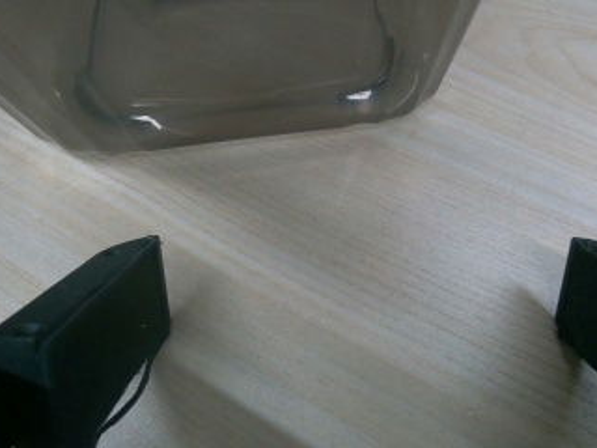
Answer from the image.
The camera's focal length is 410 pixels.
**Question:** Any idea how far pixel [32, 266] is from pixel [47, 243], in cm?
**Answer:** 0.7 cm

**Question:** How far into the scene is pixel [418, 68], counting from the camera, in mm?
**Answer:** 127 mm

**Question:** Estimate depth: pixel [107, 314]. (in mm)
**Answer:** 67 mm

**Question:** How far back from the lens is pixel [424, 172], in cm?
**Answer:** 11.5 cm

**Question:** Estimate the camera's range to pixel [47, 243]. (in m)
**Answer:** 0.113 m

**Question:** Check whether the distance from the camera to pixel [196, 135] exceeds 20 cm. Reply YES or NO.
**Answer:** NO

